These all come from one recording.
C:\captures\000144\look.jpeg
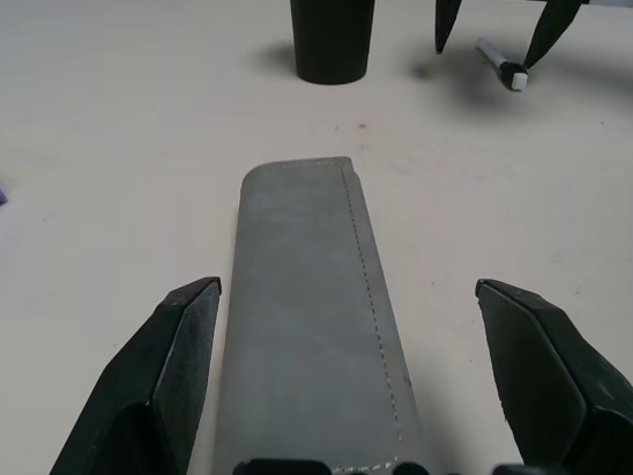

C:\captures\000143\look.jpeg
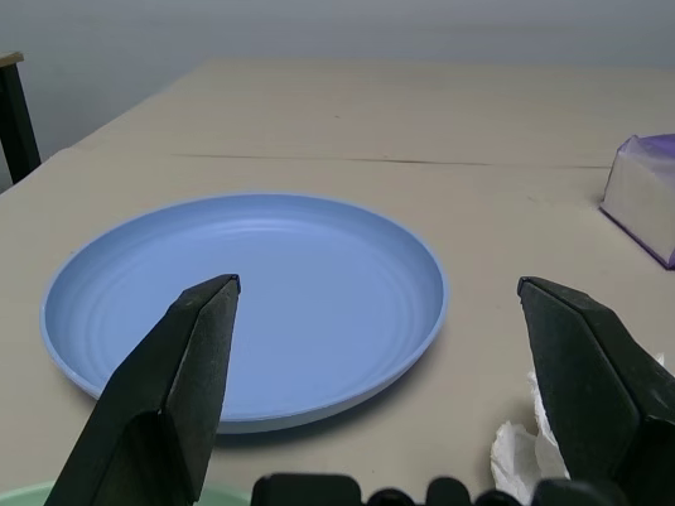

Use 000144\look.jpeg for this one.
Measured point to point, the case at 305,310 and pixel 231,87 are 10.7 in apart.
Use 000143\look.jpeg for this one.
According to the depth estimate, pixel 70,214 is 14.1 in from the camera.
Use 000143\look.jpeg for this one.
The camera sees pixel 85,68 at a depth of 53.1 in.
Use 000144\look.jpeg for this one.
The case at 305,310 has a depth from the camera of 5.9 in.
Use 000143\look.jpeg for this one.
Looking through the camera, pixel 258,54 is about 48.7 in away.
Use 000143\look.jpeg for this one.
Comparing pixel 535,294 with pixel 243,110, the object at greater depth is pixel 243,110.
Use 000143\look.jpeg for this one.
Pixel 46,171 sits 17.1 in from the camera.
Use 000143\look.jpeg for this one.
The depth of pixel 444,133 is 21.8 in.
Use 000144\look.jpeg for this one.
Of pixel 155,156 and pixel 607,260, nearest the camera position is pixel 607,260.
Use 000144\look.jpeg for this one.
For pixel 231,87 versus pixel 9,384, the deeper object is pixel 231,87.
